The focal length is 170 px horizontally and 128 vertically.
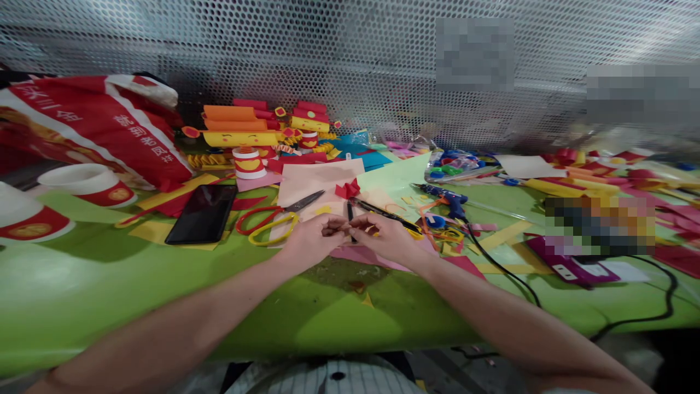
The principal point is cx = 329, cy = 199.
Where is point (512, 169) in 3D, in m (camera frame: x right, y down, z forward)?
(0.609, -0.134, 0.570)

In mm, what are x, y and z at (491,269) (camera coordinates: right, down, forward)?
(275, 155, 290)

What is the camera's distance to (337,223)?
0.857 ft

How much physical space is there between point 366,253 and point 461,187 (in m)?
0.394

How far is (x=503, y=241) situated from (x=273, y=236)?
1.463 ft

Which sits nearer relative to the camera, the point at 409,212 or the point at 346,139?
the point at 409,212

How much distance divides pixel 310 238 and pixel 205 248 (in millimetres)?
186

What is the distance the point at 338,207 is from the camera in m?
0.361

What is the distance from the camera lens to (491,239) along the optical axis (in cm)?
34.0

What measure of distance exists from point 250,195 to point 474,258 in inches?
18.23

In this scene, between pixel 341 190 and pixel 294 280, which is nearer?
pixel 294 280

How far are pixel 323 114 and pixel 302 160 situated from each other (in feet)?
0.556

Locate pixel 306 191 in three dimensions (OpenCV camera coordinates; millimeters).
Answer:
(-51, -25, 396)

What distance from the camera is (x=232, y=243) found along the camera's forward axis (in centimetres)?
28.7

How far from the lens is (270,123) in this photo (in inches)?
14.96

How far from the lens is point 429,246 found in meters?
0.315

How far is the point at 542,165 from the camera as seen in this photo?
572mm

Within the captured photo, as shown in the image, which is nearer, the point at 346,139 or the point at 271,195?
the point at 271,195

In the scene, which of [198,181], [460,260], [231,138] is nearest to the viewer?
[460,260]

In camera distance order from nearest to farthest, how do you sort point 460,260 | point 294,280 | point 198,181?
point 294,280
point 460,260
point 198,181

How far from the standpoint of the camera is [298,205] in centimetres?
35.5

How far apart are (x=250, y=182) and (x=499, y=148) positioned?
915 mm

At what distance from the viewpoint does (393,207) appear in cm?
36.1
